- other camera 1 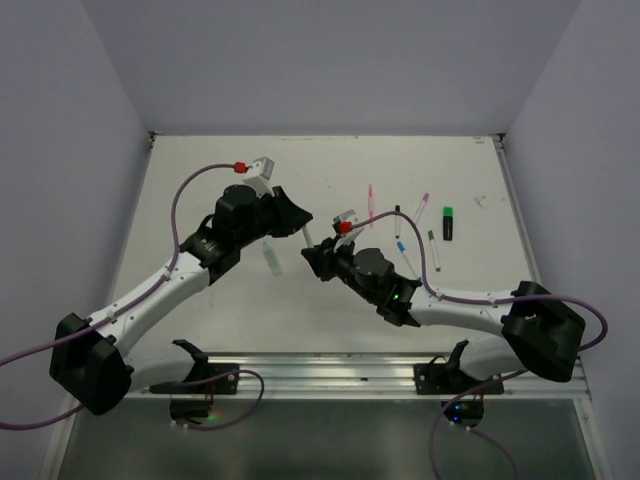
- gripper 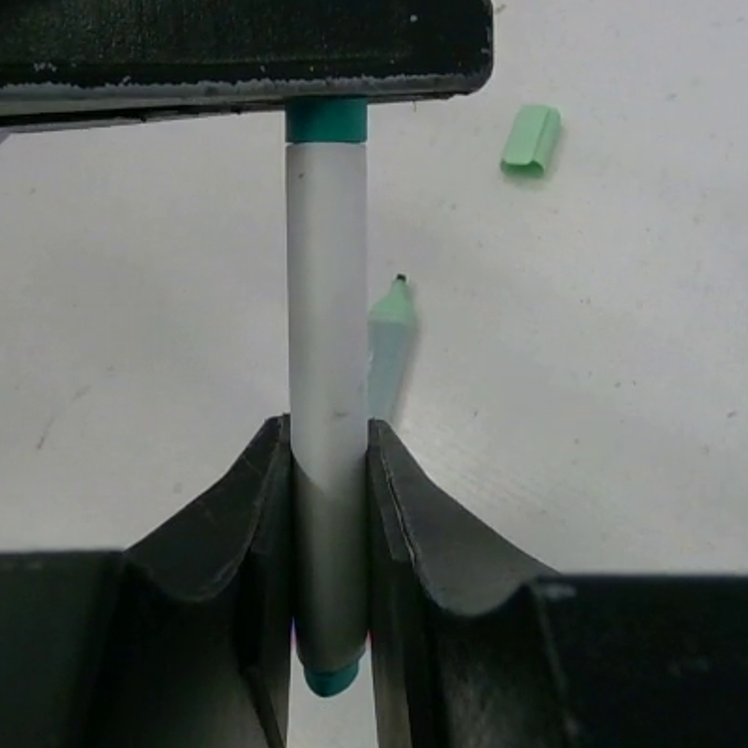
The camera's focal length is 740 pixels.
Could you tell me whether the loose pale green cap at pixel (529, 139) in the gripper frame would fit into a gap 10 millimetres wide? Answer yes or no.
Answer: No.
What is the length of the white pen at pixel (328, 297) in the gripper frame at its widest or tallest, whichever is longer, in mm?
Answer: 83
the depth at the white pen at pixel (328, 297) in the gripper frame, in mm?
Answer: 114
